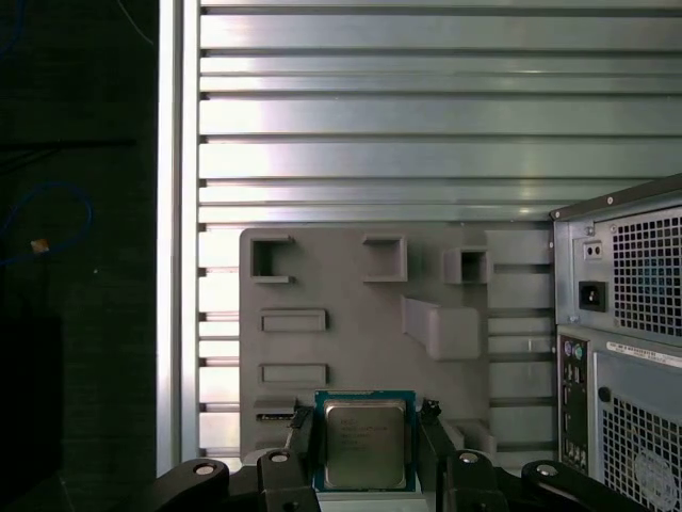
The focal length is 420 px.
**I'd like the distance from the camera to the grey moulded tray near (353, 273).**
37.1 cm

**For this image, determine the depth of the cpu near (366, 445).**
15.1 cm

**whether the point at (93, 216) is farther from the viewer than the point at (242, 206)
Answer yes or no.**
yes

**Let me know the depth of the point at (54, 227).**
122.3 cm

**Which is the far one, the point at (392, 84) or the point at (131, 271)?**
the point at (131, 271)

